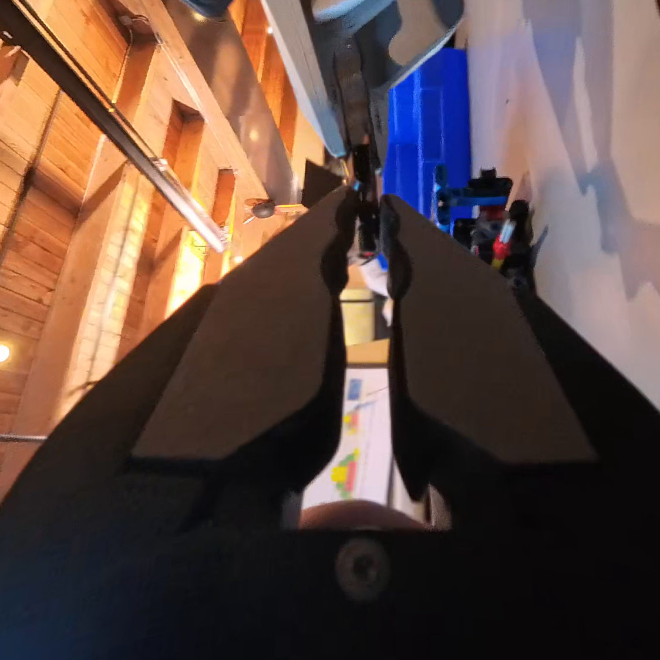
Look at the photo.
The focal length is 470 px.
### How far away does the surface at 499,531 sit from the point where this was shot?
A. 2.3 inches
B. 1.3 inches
A

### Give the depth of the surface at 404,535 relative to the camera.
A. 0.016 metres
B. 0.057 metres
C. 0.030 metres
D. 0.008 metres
B

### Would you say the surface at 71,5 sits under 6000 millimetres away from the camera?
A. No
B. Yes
B

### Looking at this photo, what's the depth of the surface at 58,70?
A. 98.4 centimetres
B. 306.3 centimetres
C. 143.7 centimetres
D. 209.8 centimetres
B

